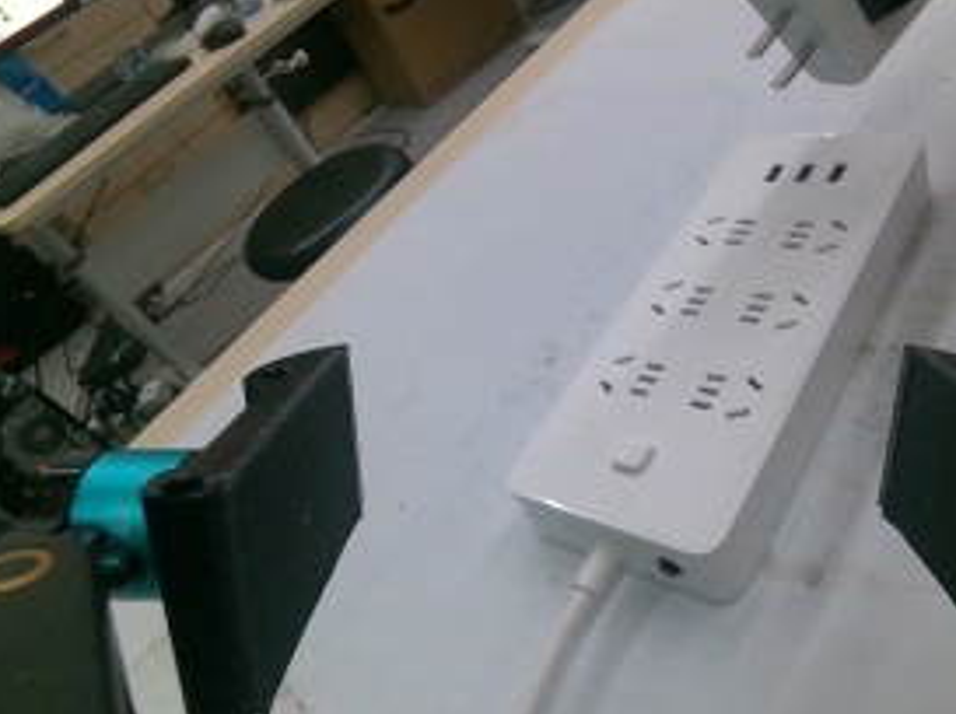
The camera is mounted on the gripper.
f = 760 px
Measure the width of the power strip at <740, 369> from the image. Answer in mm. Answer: approximately 92 millimeters
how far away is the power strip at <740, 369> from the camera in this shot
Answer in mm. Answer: approximately 266 millimeters
